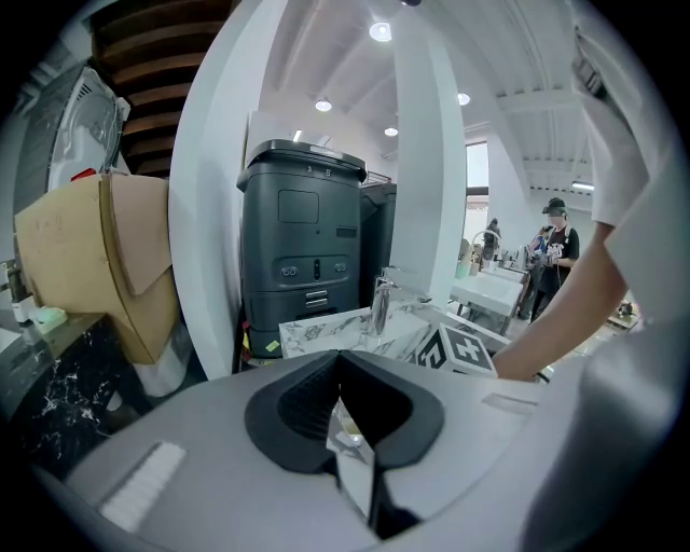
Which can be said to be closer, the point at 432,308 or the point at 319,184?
the point at 432,308

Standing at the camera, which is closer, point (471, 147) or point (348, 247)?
point (348, 247)

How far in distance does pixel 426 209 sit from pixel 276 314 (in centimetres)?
72.6

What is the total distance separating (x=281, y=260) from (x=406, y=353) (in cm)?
53.4

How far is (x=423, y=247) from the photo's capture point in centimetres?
59.3

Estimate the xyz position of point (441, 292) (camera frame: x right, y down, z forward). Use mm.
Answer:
(431, 81, 633)

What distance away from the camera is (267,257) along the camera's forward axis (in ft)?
1.899

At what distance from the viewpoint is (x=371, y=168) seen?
518.6 centimetres

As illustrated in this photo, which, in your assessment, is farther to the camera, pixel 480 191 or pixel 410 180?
pixel 480 191

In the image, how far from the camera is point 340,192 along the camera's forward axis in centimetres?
65.3

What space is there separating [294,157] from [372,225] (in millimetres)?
651

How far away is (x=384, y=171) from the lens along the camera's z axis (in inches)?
205.85

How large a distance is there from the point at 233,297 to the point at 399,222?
1004 millimetres

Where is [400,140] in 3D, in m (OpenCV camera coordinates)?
(0.276, -0.620, 0.607)

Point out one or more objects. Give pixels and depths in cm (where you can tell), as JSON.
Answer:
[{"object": "white column", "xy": [425, 161], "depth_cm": 52.0}, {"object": "person", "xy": [554, 232]}, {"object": "dark grey bin", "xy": [308, 236], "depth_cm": 62.6}, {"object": "cardboard box", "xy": [97, 260]}, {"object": "chrome faucet", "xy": [380, 307], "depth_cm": 36.9}]

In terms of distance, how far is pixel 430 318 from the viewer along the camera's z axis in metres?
0.460

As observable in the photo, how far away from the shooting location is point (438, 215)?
1.696 ft

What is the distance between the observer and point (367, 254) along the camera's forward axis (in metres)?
1.089
